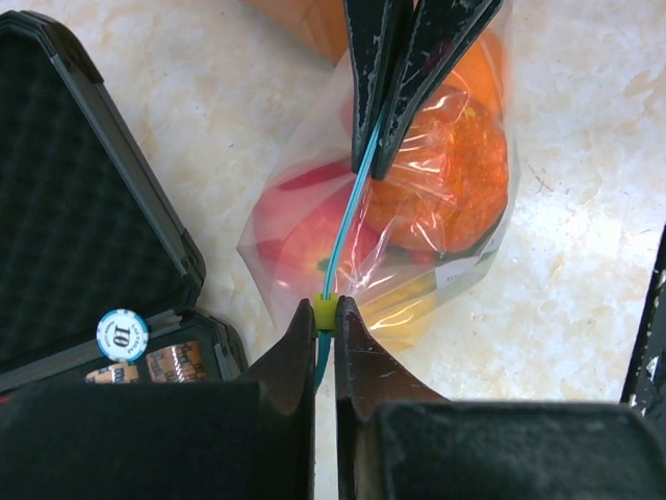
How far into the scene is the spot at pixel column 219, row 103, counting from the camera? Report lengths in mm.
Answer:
428 mm.
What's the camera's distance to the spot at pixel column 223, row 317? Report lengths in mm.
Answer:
385 mm.
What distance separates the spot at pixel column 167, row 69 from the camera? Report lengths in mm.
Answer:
447 mm.
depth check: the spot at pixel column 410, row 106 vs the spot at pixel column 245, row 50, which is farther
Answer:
The spot at pixel column 245, row 50.
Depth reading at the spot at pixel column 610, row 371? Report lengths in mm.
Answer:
324 mm.
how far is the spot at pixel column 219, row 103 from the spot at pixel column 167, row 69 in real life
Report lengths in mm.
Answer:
73 mm.
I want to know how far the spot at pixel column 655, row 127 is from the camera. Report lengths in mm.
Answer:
352 mm.
